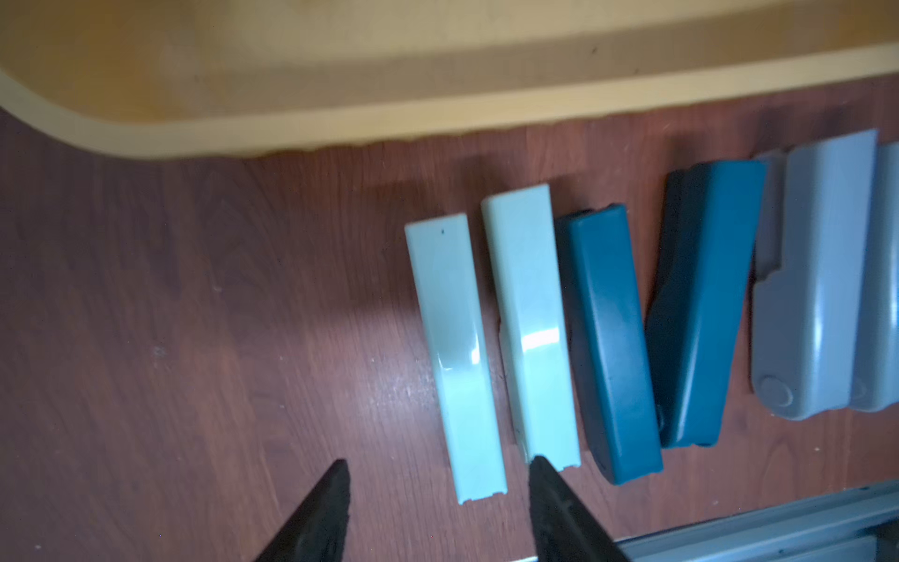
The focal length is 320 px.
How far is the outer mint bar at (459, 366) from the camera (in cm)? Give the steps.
Physical span: about 13.3 cm
Endpoints: (435, 218), (482, 498)
Apparent span = sqrt((482 - 435)^2 + (498 - 218)^2) = 284 px
Depth = focal length * physical span / apparent span = 320 * 13.3 / 284 = 15.0 cm
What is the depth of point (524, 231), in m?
0.136
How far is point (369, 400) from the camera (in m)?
0.179
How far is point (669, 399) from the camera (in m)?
0.164
